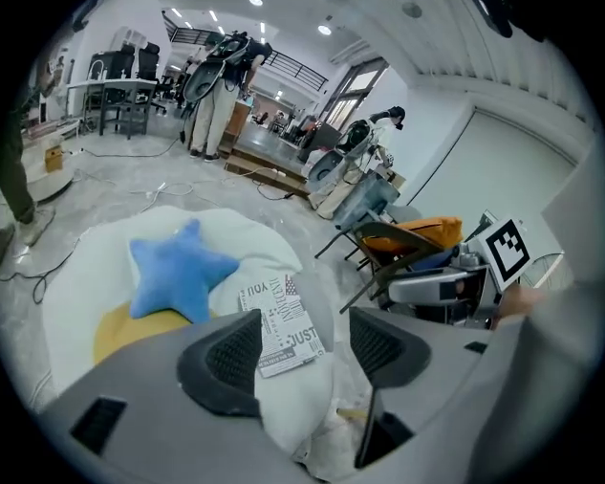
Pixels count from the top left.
Point (389, 244) is at a depth of 65 cm.
When point (302, 230) and point (345, 192) are compared by distance to the camera, the closer is point (302, 230).
The camera is separated from point (277, 280) by 43 cm.
